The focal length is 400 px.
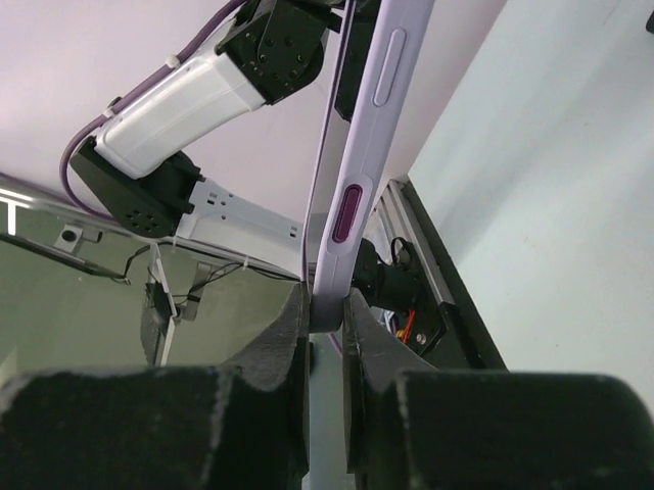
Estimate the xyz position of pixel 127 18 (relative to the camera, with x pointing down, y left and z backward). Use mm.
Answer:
(-360, 322, -621)

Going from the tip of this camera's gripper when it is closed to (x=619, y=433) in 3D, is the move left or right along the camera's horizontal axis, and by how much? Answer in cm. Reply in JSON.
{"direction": "right", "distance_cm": 2.3}

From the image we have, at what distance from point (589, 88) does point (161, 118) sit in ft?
1.347

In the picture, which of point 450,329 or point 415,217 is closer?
point 450,329

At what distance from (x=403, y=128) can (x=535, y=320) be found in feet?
1.591

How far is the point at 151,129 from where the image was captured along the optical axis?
14.11 inches

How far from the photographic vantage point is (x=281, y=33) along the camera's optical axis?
266mm

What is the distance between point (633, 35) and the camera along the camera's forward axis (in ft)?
1.193

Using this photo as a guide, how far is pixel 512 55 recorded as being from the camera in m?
0.542

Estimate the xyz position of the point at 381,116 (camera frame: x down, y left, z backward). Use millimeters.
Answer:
(-33, -13, -100)

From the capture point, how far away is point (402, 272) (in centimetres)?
57.6

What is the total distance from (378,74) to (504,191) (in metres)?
0.424

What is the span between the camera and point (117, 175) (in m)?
0.395

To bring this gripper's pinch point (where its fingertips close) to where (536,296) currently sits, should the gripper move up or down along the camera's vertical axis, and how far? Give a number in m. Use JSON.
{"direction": "down", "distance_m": 0.030}

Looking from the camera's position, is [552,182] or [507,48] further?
[507,48]

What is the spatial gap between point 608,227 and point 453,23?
0.478 meters

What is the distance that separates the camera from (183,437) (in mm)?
31

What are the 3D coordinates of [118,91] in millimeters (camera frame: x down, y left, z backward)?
(-270, 369, -683)

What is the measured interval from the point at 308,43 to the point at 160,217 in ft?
0.835

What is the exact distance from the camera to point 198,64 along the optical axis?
0.305m

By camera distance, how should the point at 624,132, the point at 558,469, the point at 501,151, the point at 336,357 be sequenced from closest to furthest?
the point at 558,469 → the point at 624,132 → the point at 501,151 → the point at 336,357

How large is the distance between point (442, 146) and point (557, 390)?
2.190ft

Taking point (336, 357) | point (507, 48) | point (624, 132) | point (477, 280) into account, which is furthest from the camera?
point (336, 357)

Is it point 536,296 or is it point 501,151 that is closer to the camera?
point 536,296

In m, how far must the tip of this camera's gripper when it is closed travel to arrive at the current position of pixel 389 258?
0.561

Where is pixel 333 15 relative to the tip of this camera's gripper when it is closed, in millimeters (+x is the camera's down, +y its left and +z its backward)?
(-172, -3, -115)

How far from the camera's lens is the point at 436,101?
2.355ft
